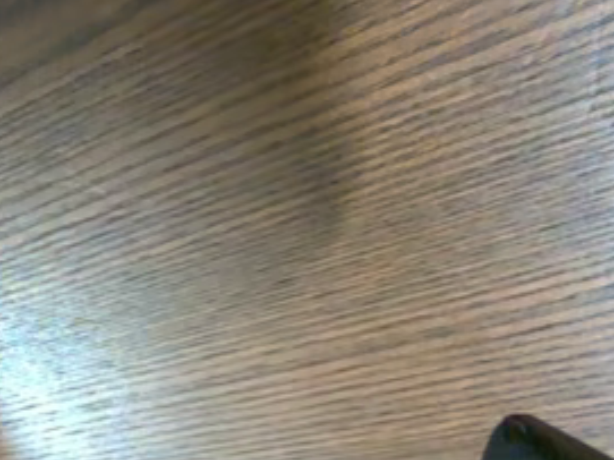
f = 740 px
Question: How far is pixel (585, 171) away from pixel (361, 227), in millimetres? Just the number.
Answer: 35

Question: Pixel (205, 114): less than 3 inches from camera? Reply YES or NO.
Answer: NO

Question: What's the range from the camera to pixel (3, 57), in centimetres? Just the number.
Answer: 12.0

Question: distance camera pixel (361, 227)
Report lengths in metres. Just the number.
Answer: 0.132

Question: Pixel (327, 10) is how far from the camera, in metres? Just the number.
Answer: 0.112

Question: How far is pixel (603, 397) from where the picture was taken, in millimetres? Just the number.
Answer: 147

